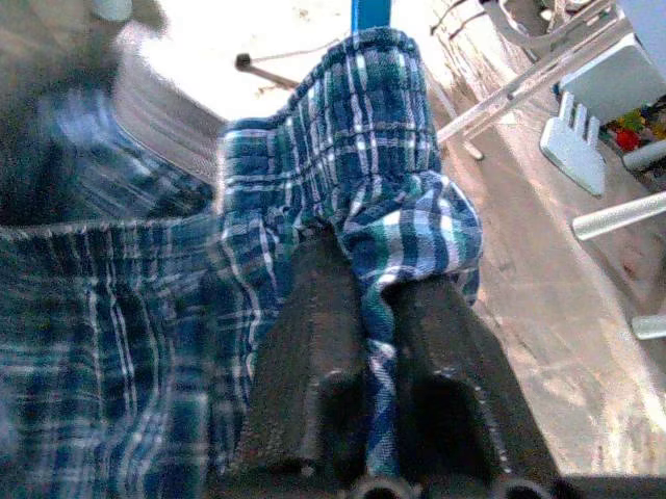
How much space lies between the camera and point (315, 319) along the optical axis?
6.1 centimetres

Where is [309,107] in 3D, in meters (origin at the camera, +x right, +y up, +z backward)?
(-0.005, 0.033, -0.102)

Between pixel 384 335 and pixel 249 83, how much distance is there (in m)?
1.010

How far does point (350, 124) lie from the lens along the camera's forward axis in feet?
0.307

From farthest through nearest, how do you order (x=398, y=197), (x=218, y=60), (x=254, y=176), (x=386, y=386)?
1. (x=218, y=60)
2. (x=254, y=176)
3. (x=398, y=197)
4. (x=386, y=386)

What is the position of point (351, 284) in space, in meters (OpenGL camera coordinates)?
(0.003, -0.007, -0.070)

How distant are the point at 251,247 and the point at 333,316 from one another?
2.01 inches

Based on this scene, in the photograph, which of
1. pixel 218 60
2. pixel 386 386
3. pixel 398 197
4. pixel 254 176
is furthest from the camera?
pixel 218 60

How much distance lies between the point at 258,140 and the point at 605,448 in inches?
59.00

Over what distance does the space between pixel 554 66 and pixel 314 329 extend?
3.311 feet

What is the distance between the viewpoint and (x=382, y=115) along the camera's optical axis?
91 millimetres

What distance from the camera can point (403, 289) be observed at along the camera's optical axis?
0.068 m

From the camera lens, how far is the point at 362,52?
0.304ft

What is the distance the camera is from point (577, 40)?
0.799m

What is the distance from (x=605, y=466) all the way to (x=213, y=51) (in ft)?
4.951

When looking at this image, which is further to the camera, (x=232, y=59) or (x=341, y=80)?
(x=232, y=59)

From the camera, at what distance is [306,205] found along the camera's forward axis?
10.3 cm

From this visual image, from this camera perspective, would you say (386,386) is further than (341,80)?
No

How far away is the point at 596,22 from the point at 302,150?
87.1 centimetres

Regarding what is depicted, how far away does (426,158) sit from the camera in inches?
3.51

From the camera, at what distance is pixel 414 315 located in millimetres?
62

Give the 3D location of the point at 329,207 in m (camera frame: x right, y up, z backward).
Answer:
(-0.001, 0.008, -0.093)

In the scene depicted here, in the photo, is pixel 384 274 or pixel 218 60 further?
pixel 218 60
